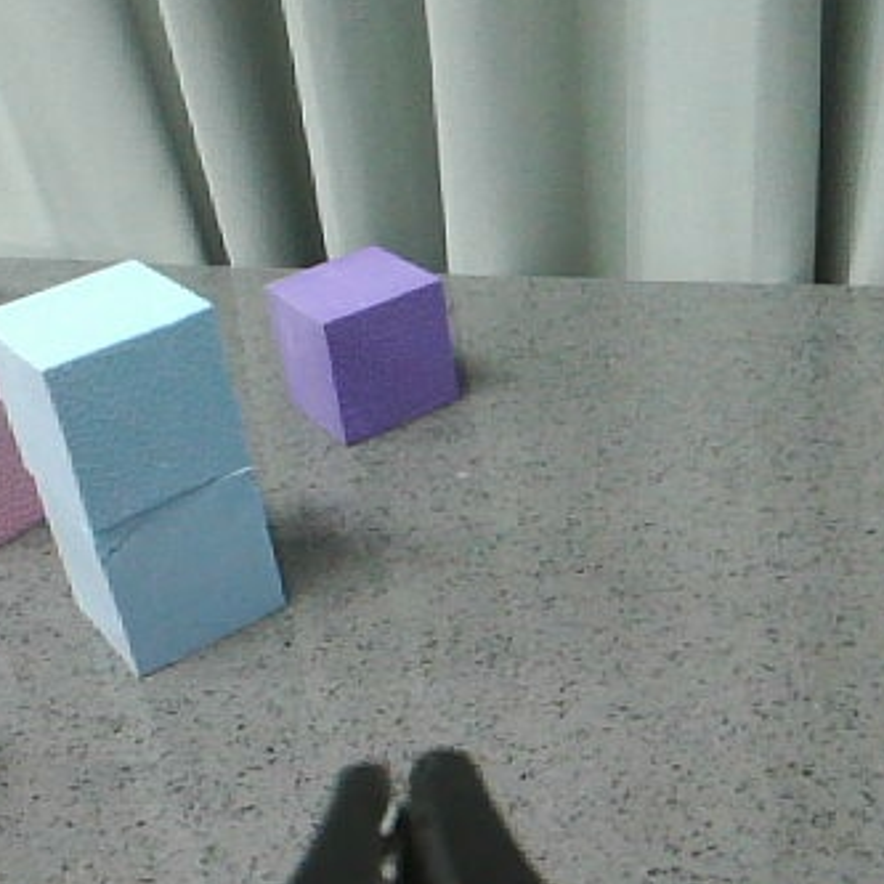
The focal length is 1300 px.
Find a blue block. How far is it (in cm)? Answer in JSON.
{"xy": [107, 359], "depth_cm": 40.1}
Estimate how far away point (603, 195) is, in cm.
70.0
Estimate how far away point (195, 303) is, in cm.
41.7
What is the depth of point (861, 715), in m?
0.391
